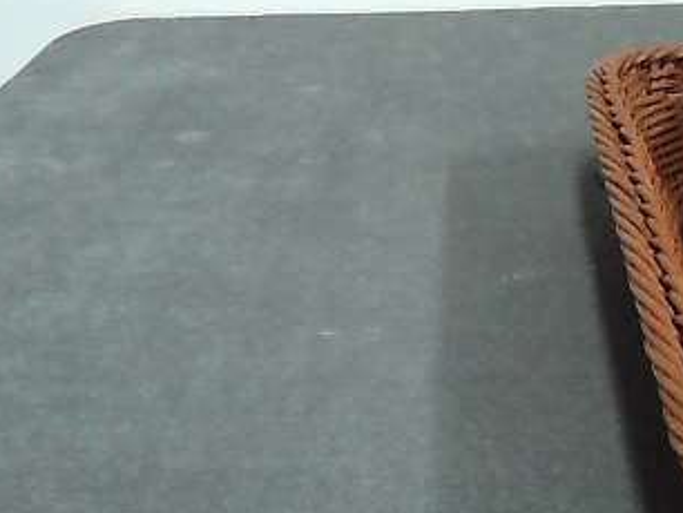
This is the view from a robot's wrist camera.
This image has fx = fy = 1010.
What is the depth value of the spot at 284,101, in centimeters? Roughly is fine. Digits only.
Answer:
59
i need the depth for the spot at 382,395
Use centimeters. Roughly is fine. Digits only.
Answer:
34
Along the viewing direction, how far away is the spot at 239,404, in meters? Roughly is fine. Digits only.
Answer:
0.34
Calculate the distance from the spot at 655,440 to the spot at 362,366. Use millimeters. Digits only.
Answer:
104
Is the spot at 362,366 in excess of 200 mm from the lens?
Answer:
yes
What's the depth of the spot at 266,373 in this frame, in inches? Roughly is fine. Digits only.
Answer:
14
